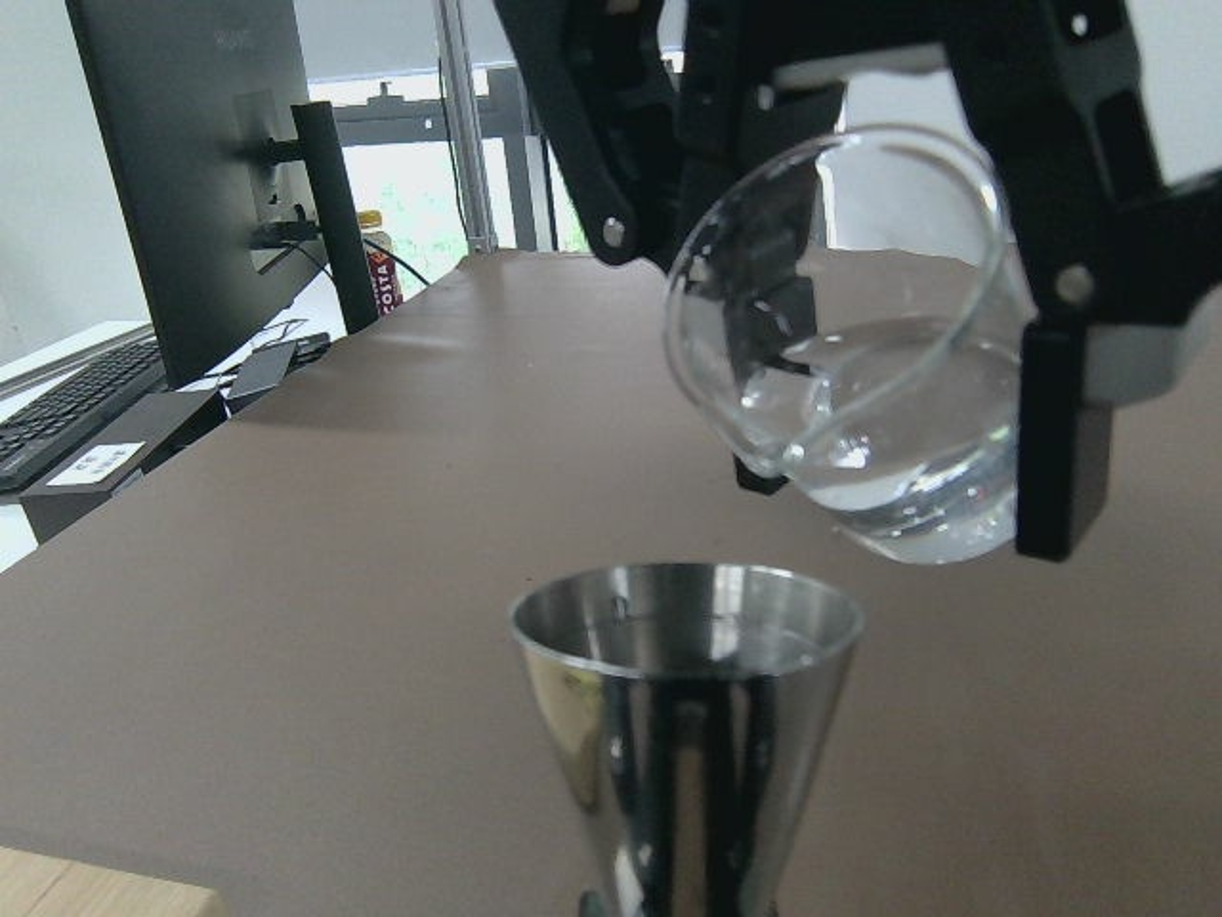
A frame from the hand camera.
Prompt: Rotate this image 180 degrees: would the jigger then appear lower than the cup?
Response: no

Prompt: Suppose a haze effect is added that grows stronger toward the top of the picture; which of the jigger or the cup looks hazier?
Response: the cup

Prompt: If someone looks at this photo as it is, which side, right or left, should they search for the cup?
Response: right

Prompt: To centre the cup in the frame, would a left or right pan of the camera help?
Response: right

